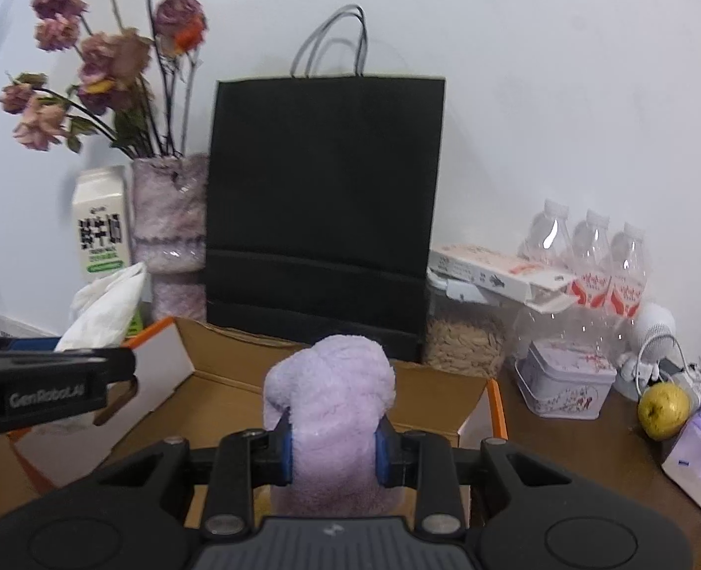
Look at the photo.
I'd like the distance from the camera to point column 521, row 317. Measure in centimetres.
~37.6 centimetres
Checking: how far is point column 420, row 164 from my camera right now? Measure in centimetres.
~32.8 centimetres
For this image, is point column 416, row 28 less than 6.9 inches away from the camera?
No
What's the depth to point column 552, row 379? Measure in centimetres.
~34.2 centimetres
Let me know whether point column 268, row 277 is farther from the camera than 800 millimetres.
No
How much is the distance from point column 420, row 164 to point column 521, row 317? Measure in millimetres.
~197 millimetres
